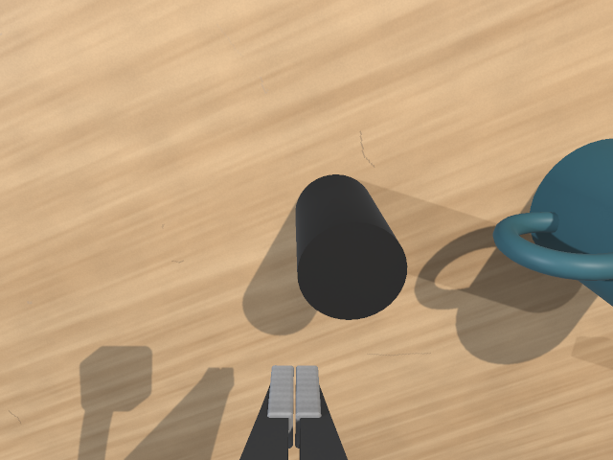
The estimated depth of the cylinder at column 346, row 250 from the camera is 144 mm.
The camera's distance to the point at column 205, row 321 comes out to 231 mm.
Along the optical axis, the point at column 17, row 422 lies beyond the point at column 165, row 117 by 66 mm.
